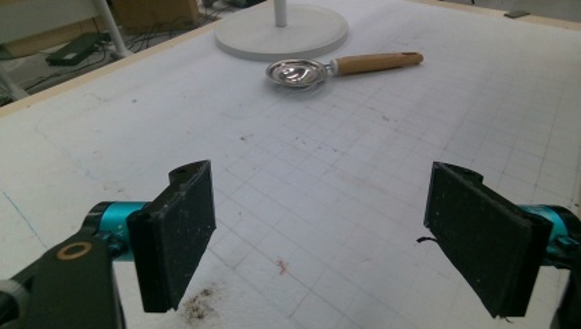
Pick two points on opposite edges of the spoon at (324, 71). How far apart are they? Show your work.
Real size ~ 17.3 cm
Endpoints: (266, 75), (403, 66)
Apparent size = sqrt((403 - 266)**2 + (75 - 66)**2) = 137 px
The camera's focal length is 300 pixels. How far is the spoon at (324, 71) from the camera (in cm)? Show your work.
Distance from the camera = focal length * real size / apparent size = 300 * 17.3 / 137 = 37.9 cm
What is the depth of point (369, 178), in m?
0.24
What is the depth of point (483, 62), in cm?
38.4
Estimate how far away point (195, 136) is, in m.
0.29
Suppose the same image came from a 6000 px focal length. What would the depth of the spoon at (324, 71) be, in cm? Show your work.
Distance from the camera = focal length * real size / apparent size = 6000 * 17.3 / 137 = 757.7 cm
